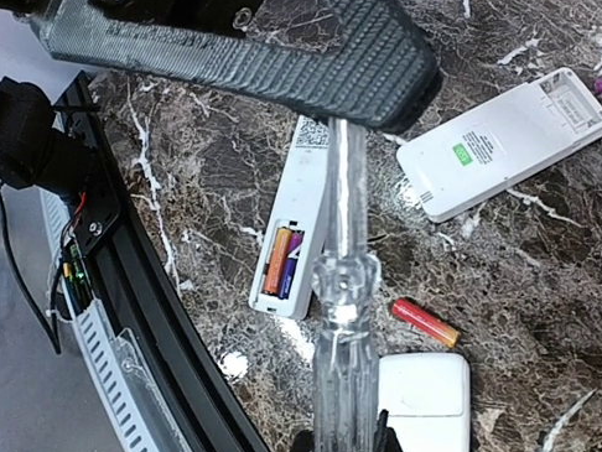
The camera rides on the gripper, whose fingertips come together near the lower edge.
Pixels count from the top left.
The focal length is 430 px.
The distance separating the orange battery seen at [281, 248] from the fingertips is 0.188 m.
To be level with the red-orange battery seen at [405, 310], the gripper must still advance 0.138 m.
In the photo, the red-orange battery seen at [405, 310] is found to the right of the gripper.
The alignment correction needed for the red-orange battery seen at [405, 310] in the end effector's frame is 0.036 m to the right and 0.059 m down.
